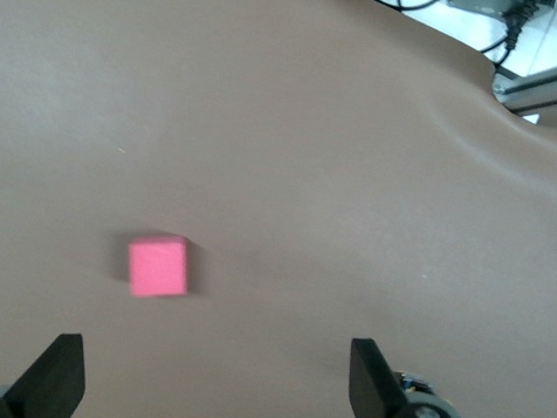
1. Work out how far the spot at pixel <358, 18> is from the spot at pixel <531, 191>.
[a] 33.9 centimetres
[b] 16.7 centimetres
[a] 33.9 centimetres
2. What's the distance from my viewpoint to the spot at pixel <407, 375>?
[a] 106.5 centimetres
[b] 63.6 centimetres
[b] 63.6 centimetres
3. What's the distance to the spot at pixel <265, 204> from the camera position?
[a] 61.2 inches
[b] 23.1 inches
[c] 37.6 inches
[b] 23.1 inches
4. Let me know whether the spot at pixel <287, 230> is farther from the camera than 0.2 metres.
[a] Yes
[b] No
[a] Yes
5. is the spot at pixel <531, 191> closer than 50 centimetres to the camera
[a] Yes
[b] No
[b] No
